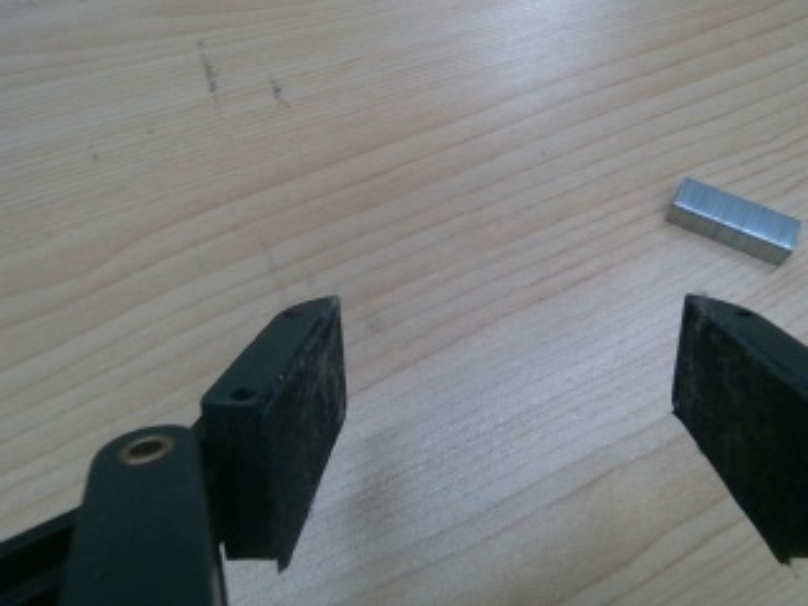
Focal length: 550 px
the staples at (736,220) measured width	14 millimeters
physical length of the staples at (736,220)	36 millimeters
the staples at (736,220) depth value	160 millimeters
